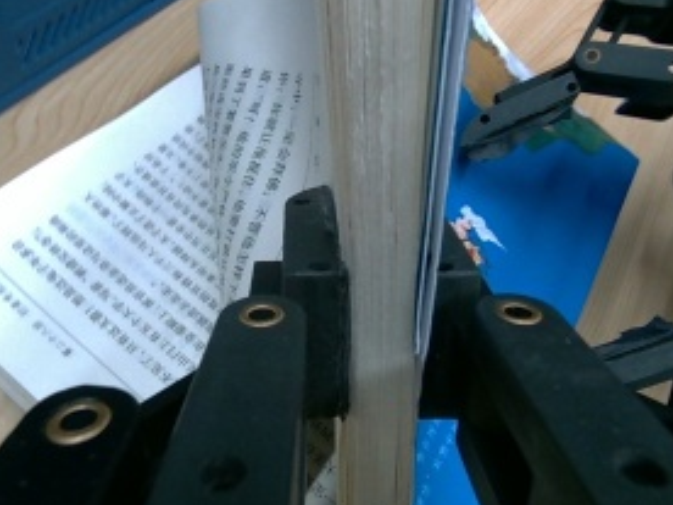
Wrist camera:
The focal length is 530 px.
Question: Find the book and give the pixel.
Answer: (106, 257)

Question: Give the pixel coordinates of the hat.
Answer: hat not visible

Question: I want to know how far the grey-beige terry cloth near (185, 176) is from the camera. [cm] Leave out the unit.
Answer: no grey-beige terry cloth in view

